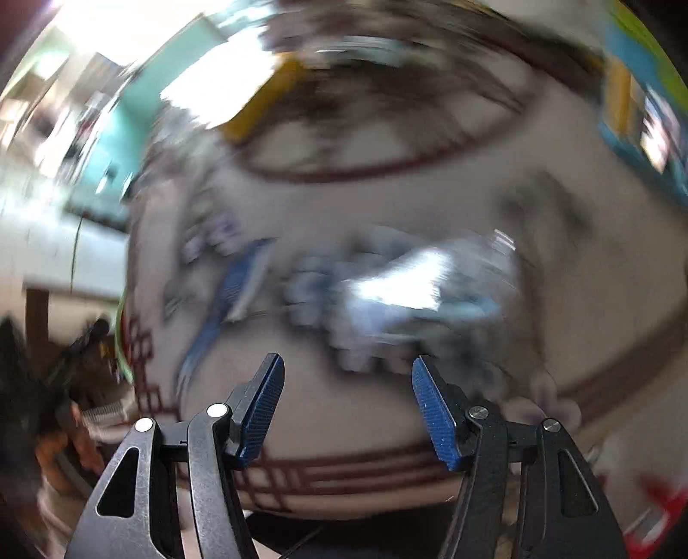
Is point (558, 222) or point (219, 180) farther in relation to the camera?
point (219, 180)

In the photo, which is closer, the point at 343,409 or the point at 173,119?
the point at 343,409

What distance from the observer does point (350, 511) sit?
16.8cm

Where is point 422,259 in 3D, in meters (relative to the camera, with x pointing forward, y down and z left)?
(0.180, -0.022, -0.054)

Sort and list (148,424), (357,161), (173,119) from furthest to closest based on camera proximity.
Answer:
(173,119) → (357,161) → (148,424)

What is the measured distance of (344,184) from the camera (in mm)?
208

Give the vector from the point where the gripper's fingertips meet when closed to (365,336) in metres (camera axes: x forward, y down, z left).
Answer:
(0.057, -0.004, -0.013)

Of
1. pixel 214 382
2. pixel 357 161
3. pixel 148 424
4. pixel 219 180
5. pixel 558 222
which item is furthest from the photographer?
pixel 219 180

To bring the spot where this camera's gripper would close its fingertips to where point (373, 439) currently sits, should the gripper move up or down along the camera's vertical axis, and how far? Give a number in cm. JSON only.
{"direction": "down", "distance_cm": 7.3}

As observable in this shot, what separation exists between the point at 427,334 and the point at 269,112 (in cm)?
29.7

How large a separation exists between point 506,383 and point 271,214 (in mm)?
235

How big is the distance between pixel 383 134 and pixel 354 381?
0.205 meters

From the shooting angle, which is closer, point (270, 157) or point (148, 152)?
point (270, 157)

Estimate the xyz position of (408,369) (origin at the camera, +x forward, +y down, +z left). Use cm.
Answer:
(17.3, 5.4, -4.4)

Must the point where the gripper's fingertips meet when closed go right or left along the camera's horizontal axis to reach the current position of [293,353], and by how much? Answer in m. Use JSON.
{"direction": "left", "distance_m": 0.042}

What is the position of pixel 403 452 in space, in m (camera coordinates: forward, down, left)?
(0.164, 0.118, -0.043)

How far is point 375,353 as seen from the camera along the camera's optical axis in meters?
0.182

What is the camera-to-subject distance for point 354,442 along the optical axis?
17.8cm

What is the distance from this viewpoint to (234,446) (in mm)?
65

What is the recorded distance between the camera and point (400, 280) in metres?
0.183

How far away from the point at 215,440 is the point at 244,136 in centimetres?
31.3

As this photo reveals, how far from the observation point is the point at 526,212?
157mm

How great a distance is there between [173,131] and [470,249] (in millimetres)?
522

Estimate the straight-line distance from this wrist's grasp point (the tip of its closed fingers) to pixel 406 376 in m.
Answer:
0.065

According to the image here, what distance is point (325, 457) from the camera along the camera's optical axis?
18.3cm

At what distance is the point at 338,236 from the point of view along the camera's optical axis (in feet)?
0.667

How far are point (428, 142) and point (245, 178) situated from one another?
0.186 m
